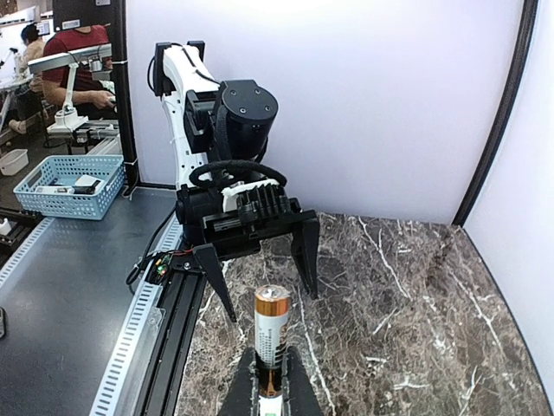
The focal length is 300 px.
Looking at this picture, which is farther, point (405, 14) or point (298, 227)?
point (405, 14)

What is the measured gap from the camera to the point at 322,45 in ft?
1.955

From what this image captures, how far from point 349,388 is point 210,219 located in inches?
13.85

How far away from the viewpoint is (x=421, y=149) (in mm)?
729

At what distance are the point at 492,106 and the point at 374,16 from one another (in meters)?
0.428

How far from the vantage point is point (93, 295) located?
0.488 meters

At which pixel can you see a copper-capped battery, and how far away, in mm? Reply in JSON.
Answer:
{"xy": [273, 334], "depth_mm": 83}

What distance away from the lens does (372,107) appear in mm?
676

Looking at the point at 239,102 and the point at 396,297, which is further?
the point at 396,297

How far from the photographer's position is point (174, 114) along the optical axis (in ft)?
1.732

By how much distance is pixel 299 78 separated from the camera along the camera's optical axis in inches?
25.37

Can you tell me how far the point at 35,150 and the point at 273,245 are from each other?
2847 mm

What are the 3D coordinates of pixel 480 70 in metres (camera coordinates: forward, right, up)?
(0.586, 0.559, 0.364)

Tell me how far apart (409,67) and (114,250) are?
80.9cm

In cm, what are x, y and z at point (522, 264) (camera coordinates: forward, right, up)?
(53.9, 62.7, -13.9)

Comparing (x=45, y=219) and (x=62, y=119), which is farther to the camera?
(x=62, y=119)

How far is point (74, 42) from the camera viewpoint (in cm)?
100.8

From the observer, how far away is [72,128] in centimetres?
103.8
